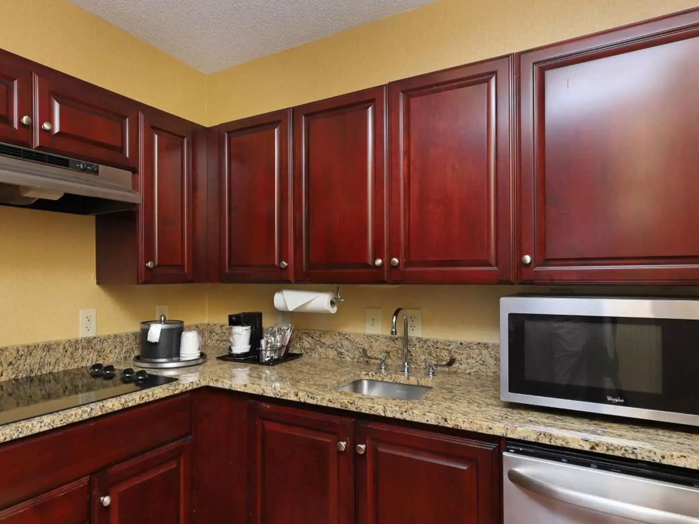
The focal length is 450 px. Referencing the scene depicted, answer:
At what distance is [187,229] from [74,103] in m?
0.70

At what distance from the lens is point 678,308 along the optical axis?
1.30 meters

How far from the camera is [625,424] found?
1.37m

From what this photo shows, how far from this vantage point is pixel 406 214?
1.77 meters

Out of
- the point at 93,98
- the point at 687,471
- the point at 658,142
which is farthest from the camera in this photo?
the point at 93,98

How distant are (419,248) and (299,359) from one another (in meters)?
0.90

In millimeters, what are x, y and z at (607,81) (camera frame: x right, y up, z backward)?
(774, 548, -1478)

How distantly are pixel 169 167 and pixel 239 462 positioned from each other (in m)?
1.34

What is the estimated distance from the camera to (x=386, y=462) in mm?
1485

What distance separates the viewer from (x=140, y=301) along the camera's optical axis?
227 cm

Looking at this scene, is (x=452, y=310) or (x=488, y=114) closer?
(x=488, y=114)

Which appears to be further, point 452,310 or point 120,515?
point 452,310

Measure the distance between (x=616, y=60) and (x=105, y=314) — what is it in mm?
2259

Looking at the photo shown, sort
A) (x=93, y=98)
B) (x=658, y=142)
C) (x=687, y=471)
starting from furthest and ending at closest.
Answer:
(x=93, y=98) → (x=658, y=142) → (x=687, y=471)

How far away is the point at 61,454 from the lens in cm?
131

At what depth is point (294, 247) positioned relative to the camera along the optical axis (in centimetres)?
198

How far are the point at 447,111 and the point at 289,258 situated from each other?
868mm

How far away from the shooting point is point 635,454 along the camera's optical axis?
3.88 feet

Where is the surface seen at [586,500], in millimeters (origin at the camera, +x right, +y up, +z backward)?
(599, -612, -1197)

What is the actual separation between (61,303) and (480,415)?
1.78 m

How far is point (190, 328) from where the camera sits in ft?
8.31

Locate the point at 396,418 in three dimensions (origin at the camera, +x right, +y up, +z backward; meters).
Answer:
(0.15, -0.51, -1.46)

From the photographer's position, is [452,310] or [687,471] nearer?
[687,471]
